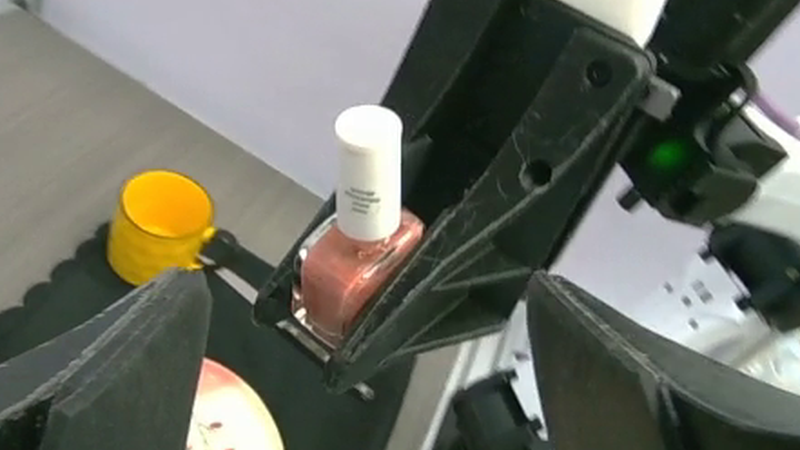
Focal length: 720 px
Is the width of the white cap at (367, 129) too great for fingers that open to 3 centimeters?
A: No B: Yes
A: No
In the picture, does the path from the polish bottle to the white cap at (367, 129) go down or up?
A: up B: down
A: up
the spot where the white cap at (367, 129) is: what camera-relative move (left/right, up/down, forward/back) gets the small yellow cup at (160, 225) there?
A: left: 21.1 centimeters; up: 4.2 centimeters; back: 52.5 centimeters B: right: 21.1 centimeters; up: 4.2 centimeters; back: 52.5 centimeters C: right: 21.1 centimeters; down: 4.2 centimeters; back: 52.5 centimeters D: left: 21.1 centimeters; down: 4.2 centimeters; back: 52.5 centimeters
B: right: 21.1 centimeters; up: 4.2 centimeters; back: 52.5 centimeters
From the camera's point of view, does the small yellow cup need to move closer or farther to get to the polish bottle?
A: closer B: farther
A: closer
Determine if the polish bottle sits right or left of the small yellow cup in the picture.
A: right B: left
A: right
